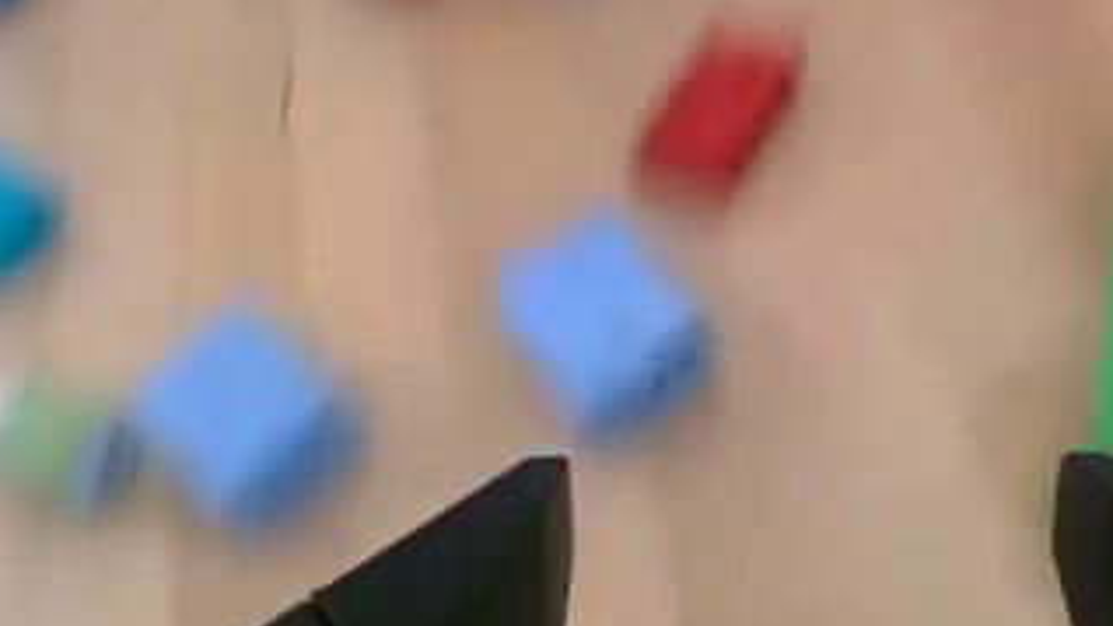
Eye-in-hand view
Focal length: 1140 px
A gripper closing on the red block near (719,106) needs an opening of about 35 mm.
